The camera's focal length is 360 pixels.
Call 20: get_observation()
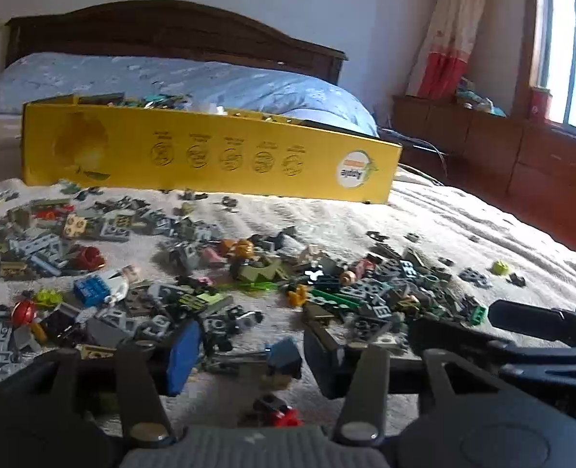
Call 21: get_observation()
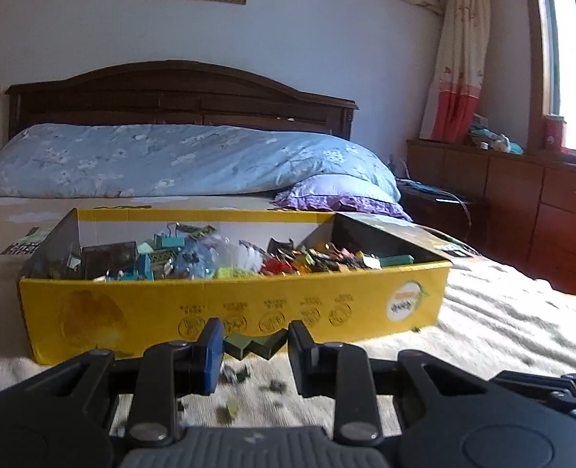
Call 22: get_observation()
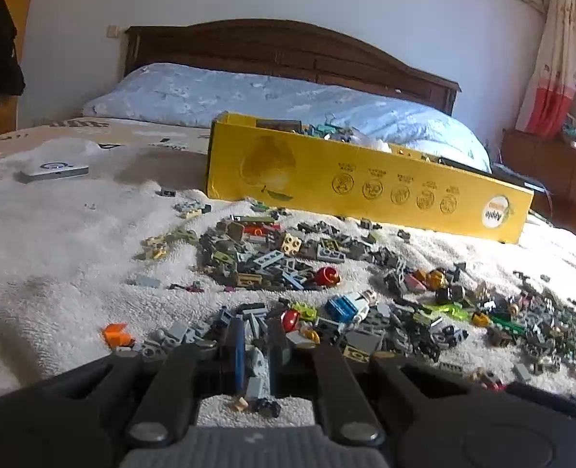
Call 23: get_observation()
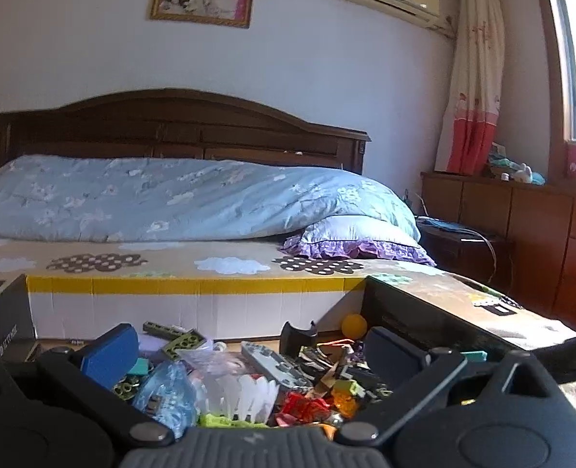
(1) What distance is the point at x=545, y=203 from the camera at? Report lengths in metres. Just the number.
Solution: 1.361
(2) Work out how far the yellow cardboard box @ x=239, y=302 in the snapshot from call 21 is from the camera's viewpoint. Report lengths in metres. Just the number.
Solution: 0.335
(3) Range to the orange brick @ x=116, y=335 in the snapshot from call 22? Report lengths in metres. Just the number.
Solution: 0.151
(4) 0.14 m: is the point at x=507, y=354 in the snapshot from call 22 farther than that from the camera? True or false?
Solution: True
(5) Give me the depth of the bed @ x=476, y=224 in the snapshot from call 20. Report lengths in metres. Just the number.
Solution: 0.519
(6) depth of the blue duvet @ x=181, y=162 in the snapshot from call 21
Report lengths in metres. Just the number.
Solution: 1.443
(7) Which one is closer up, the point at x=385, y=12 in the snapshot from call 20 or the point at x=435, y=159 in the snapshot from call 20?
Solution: point at x=435, y=159 in the snapshot from call 20
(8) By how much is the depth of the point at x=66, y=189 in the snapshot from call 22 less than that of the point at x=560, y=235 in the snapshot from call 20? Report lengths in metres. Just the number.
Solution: 0.870
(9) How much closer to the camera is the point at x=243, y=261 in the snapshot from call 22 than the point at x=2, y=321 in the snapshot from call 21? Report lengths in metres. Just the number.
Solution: 0.048
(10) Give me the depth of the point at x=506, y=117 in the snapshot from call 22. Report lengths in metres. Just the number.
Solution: 2.182
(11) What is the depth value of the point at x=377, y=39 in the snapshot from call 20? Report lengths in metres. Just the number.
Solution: 2.235
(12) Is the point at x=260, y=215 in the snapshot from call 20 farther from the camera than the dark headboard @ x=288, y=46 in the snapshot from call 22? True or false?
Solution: False
